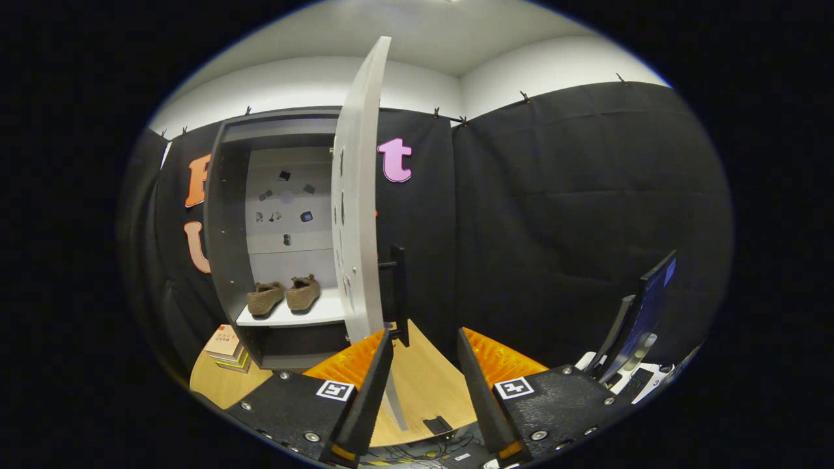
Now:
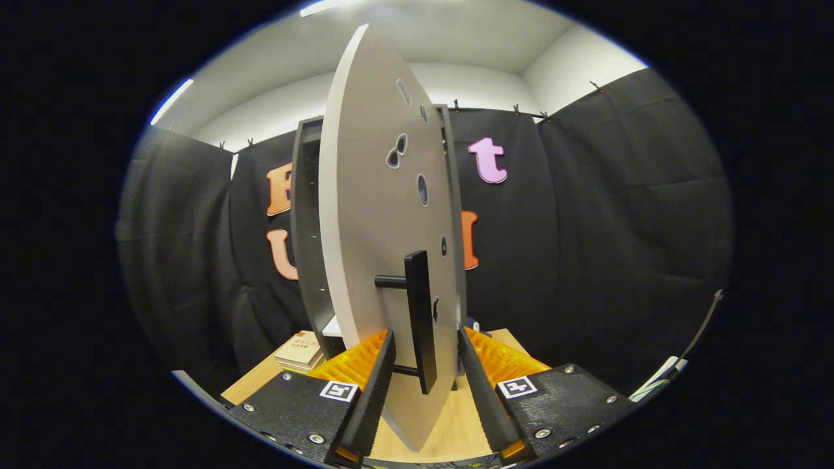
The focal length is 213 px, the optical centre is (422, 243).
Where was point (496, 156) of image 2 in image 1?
[404, 156]
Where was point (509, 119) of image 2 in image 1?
[425, 121]
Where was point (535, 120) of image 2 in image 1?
[453, 124]
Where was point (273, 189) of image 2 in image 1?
[192, 180]
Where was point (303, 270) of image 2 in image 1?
[214, 263]
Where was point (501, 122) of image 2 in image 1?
[417, 123]
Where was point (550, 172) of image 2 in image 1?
[455, 175]
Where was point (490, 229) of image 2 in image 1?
[389, 225]
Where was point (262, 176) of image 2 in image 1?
[185, 165]
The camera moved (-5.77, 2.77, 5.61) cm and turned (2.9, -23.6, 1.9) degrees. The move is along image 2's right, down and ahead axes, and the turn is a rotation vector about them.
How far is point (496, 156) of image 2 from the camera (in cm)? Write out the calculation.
Same point in image 1: (404, 156)
Lens distortion: too large to triangulate
Depth by eye ≈ 87.0 cm
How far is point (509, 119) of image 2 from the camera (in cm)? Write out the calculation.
Same point in image 1: (425, 121)
Lens distortion: too large to triangulate
Depth by eye ≈ 84.5 cm
